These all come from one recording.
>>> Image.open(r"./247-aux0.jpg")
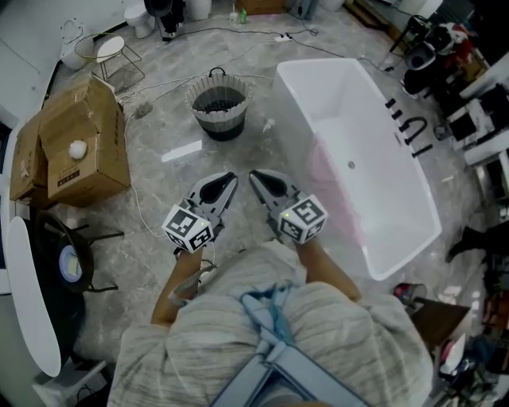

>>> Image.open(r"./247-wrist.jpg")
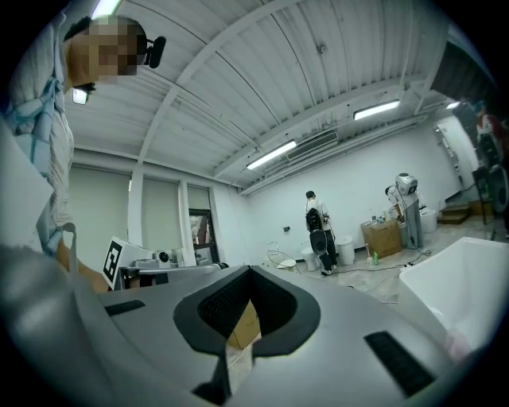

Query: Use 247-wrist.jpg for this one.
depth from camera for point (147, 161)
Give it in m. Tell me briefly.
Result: Close to 1.75 meters.
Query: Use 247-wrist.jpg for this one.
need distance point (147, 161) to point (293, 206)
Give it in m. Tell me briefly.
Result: The distance is about 3.67 meters.
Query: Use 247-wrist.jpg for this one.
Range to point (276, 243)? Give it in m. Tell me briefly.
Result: Estimated at 3.34 meters.
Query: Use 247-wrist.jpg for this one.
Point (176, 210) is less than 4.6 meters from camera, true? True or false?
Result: True.
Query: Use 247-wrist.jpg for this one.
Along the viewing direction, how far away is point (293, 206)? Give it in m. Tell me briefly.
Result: Point (293, 206) sits about 3.38 meters away.
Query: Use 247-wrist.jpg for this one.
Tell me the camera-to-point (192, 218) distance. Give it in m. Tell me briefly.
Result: Maybe 2.69 meters.
